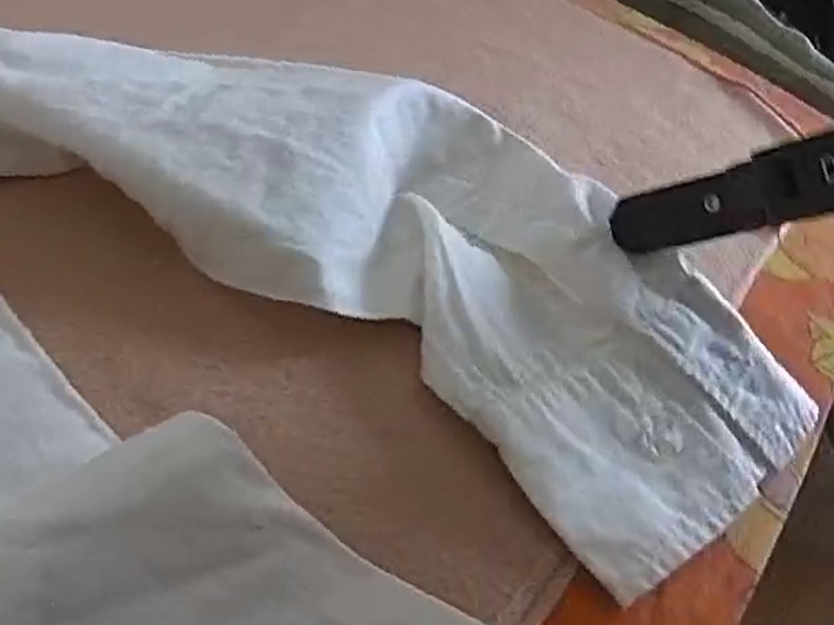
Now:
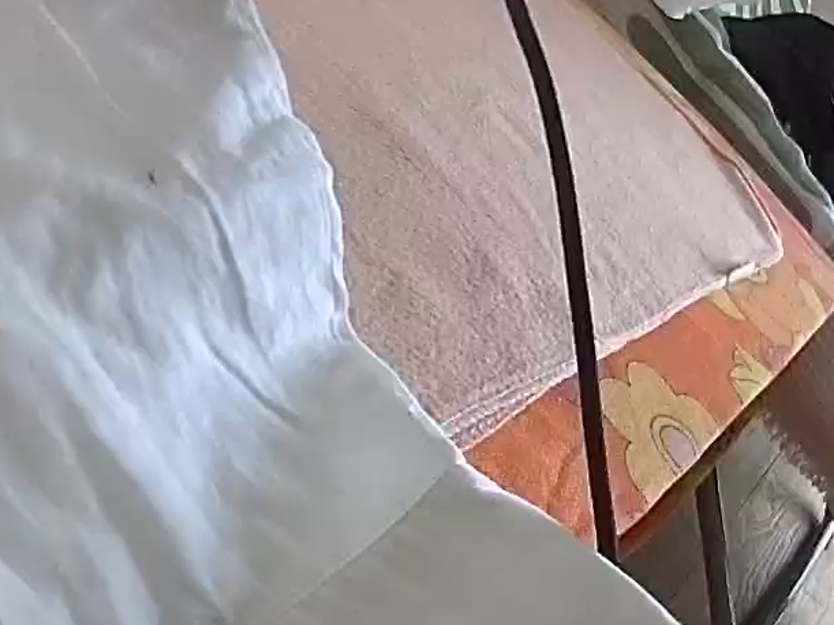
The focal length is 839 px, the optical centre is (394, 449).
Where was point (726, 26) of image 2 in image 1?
out of view
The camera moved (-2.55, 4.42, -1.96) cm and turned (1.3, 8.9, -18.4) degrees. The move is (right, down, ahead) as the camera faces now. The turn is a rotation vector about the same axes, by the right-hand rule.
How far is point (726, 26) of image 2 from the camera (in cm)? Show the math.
In image 1: out of view, so can't triangulate
Estimated depth ≈ 61.4 cm
